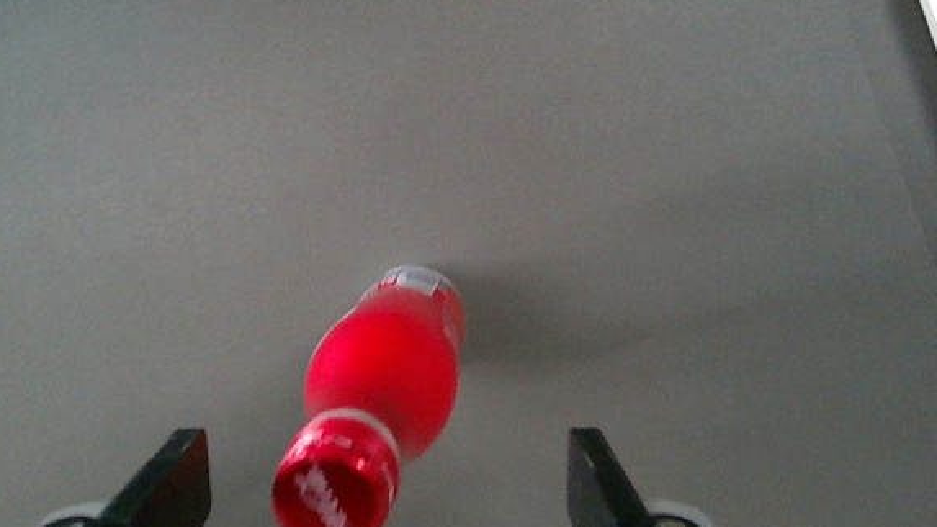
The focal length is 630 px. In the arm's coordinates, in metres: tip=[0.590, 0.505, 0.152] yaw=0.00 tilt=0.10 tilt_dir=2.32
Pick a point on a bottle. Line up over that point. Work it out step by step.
Bottle: at (383, 367)
Where the gripper would land: (381, 441)
Error right in the picture ~ -0.001 m
Error up in the picture ~ 0.013 m
Picture right, in the arm's axes = (cos(yaw), sin(yaw)) = (cos(0.00), sin(0.00)) = (1.000, 0.000)
Picture up, in the arm's axes = (-sin(yaw), cos(yaw)) = (0.000, 1.000)
Move = error right * picture right + error up * picture up = -0.001 * (1.000, 0.000) + 0.013 * (0.000, 1.000) = (-0.001, 0.013) m
New position = tip + move = (0.590, 0.505) + (-0.001, 0.013) = (0.589, 0.518) m
Length of the move = sqrt((-0.001)**2 + 0.013**2) = 0.013 m
Lined up before moving (within 0.02 m)? 0.013 < 0.02, so yes
